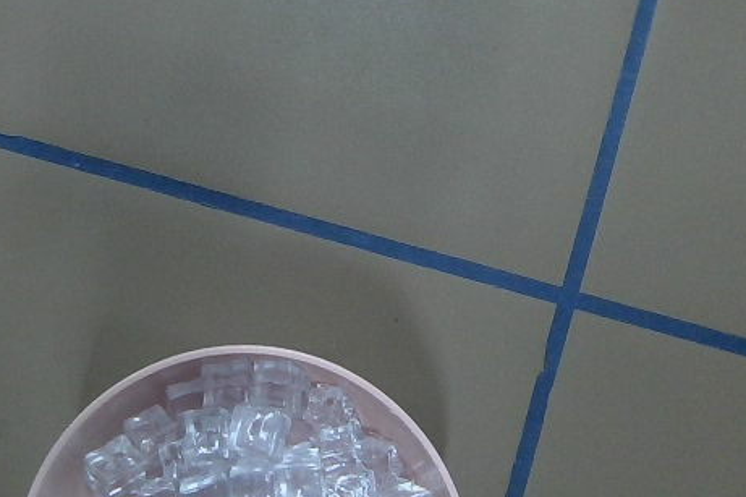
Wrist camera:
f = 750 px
How wide does the ice at column 259, row 431 measure, in centimeters? Use a full sentence.
A gripper closing on the ice at column 259, row 431 needs an opening of about 2.7 cm.
What depth does the camera see the ice at column 259, row 431 at, in centimeters? Use a full sentence.
The image puts the ice at column 259, row 431 at a depth of 36.1 cm.
